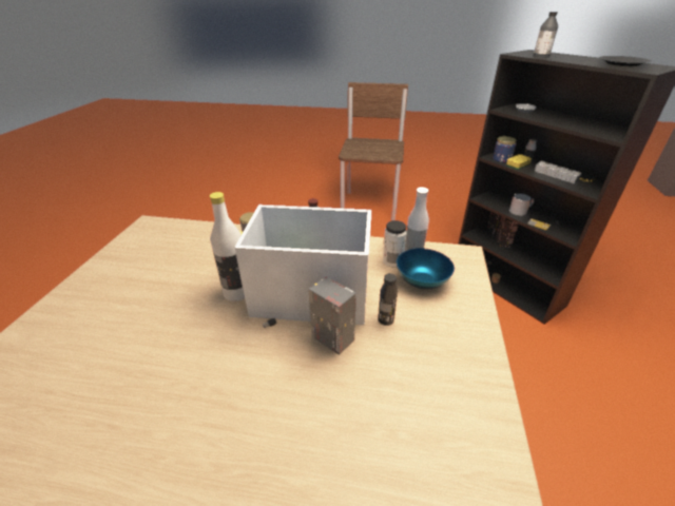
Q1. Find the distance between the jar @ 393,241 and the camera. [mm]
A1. 1075mm

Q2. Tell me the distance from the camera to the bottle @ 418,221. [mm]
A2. 1074mm

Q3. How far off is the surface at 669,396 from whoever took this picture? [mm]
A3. 1554mm

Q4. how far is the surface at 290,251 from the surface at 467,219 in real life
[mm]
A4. 1514mm

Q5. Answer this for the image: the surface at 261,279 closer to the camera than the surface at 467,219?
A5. yes

